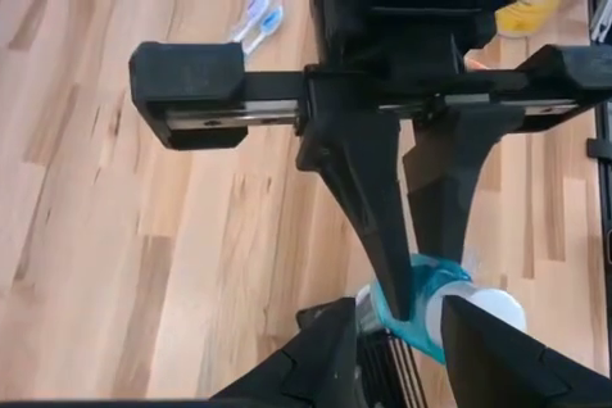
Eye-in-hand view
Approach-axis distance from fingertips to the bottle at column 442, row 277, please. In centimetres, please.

Around 3.0 centimetres to go.

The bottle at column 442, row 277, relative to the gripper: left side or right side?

I'm going with right.

